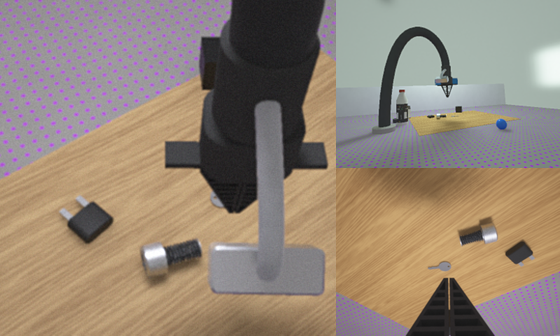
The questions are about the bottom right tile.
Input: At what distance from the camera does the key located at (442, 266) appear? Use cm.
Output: 27.0 centimetres
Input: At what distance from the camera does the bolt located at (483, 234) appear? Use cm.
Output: 20.2 centimetres
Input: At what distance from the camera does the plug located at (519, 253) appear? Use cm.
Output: 23.7 centimetres
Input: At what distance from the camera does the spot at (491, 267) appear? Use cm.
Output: 27.7 centimetres
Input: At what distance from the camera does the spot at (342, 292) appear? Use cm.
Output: 32.3 centimetres
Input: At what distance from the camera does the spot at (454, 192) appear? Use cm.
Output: 19.1 centimetres
